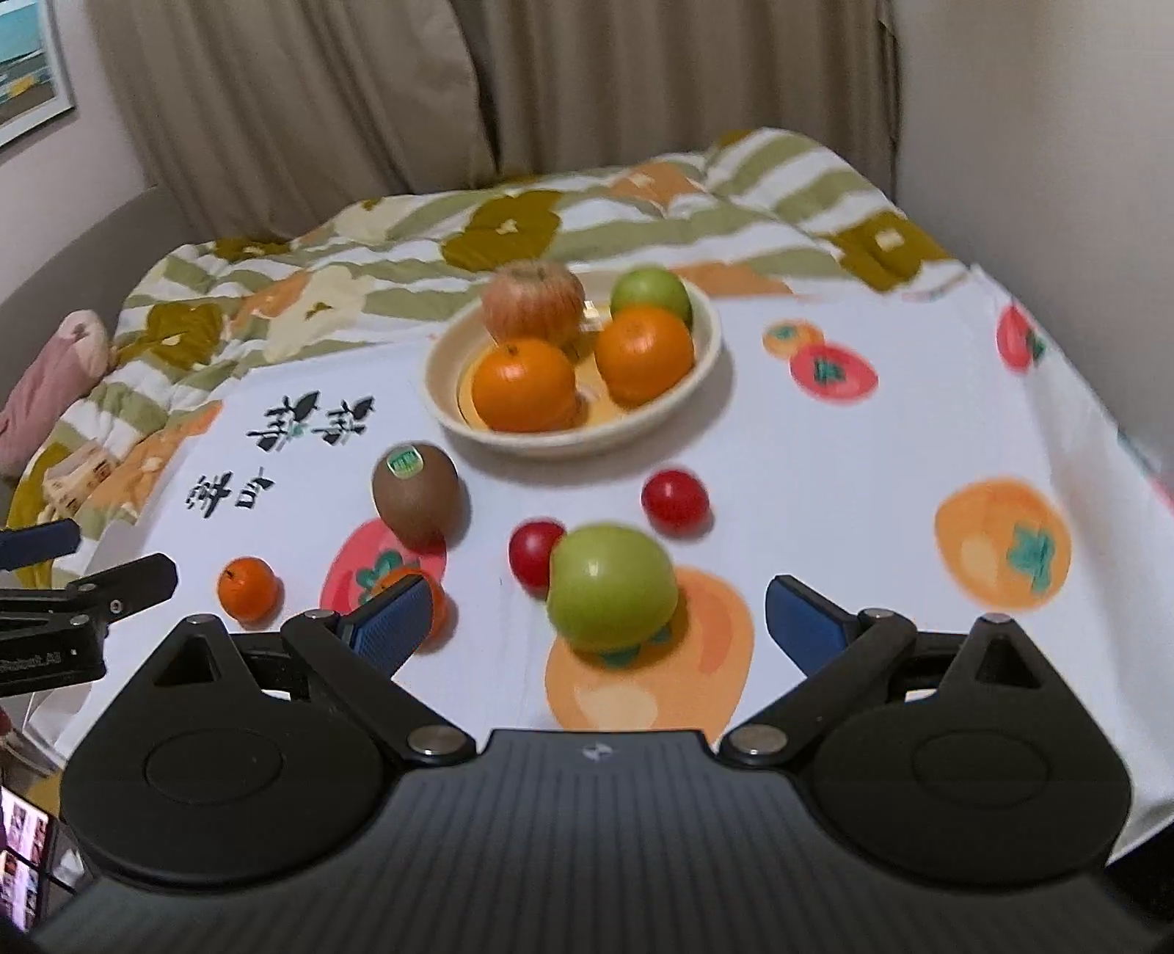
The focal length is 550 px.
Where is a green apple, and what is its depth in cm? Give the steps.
Position in the image: (613, 581)
Endpoints: (549, 588), (677, 588)
Size in pixels = 677 − 549 = 128 px
Physical size ≈ 5.2 cm
Distance = focal length × physical size ÷ size in pixels = 550 × 5.2 ÷ 128 = 22.3 cm
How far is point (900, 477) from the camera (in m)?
0.270
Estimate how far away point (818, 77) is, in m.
1.061
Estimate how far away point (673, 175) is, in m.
1.099
